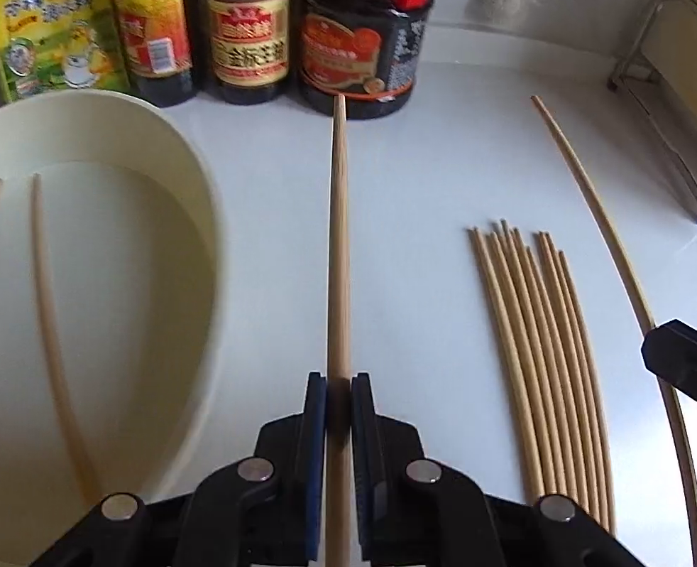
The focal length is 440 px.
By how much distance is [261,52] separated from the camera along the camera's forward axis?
291mm

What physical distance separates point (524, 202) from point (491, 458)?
0.194 metres

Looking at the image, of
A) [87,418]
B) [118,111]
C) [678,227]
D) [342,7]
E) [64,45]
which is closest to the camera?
[87,418]

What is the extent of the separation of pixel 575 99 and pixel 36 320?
20.67 inches

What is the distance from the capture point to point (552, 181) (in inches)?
13.04

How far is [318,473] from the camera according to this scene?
0.267 ft

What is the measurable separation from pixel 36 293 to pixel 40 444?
0.297 feet

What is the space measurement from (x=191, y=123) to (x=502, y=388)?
0.302 m

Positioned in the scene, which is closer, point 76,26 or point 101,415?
point 101,415

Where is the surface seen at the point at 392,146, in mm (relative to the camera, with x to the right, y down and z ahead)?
(35, -107, 328)

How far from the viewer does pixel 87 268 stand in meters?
0.225

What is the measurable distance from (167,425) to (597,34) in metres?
0.549

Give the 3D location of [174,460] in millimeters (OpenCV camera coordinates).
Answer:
(-60, 61, 133)

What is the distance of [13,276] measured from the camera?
21.4cm

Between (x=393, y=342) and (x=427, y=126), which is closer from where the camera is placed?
(x=393, y=342)

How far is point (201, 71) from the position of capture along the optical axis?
1.066 ft

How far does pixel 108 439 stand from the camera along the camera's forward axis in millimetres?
182

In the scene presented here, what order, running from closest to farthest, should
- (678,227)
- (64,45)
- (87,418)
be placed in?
(87,418) → (64,45) → (678,227)

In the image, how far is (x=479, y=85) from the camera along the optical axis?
0.387m

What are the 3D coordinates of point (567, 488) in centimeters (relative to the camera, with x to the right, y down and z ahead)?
(12.8, 11.9, 21.0)

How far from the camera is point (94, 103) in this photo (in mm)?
222

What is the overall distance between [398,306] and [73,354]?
0.190 metres

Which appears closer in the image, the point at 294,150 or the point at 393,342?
the point at 393,342
